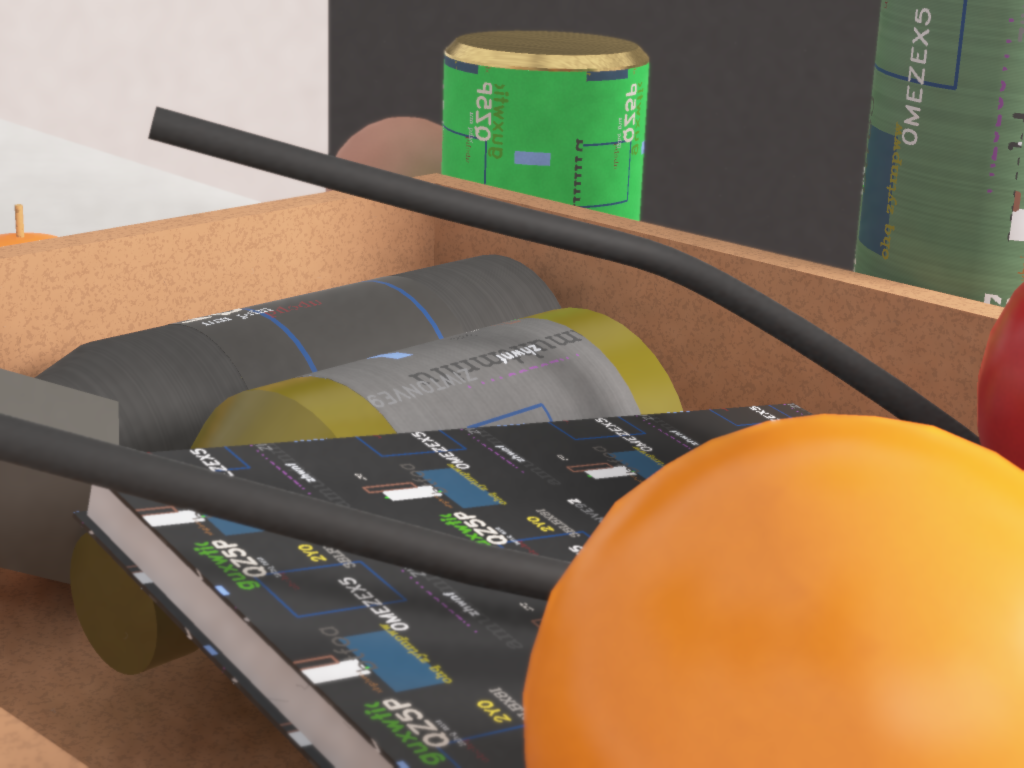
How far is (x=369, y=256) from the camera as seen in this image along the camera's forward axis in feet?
1.766

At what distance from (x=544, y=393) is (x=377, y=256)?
0.163 meters

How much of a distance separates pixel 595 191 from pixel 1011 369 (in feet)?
1.020

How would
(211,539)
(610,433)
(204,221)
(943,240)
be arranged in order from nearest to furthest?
(211,539) < (610,433) < (943,240) < (204,221)

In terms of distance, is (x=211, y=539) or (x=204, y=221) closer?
(x=211, y=539)

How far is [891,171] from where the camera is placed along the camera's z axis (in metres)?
0.455

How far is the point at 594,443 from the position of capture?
369 mm

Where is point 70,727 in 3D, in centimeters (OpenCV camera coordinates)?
(-9.3, 7.2, 36.2)

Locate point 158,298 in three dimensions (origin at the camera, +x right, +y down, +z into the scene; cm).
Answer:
(-9.9, -2.4, 48.3)

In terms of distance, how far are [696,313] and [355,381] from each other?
14.6cm

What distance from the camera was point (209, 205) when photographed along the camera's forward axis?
0.842m

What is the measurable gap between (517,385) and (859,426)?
0.649 ft

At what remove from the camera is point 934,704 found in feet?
0.550

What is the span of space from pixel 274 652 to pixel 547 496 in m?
0.088

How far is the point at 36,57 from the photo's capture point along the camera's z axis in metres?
1.494

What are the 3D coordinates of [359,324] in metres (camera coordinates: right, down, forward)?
(-0.040, -0.016, 0.455)

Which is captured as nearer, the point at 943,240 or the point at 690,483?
the point at 690,483

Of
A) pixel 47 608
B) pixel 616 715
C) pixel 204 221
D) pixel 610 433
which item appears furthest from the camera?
pixel 204 221

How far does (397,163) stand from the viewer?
689mm

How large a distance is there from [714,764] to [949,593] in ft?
0.095

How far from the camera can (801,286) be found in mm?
462

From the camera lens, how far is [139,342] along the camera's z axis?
0.420 m
